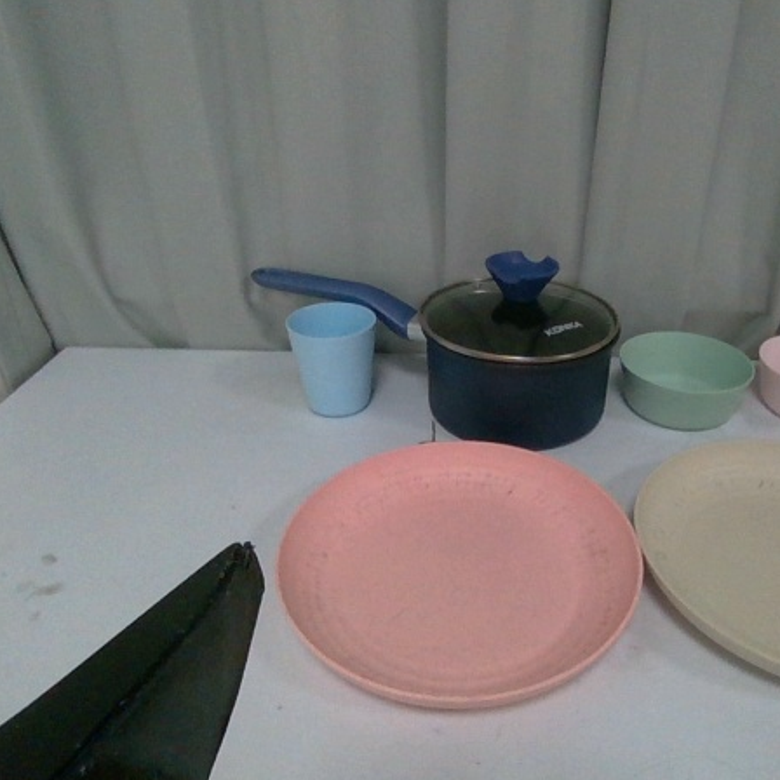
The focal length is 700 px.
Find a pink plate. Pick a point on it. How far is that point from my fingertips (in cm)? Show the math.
Where the fingertips would meet: at (526, 550), depth: about 10.2 cm
Pink plate: at (460, 575), depth: about 45.3 cm
Ahead = object depth - fingertip depth = 45.3 - 10.2 = 35.1 cm
Right of the fingertips: about -1.2 cm
Down from the fingertips: about 9.0 cm
Straight-line distance = sqrt(ahead^2 + right^2 + down^2) = sqrt(35.1^2 + (-1.2)^2 + 9.0^2) = 36.3 cm
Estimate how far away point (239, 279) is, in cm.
66.5
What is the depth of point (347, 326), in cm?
62.5
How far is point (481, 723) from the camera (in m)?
0.36
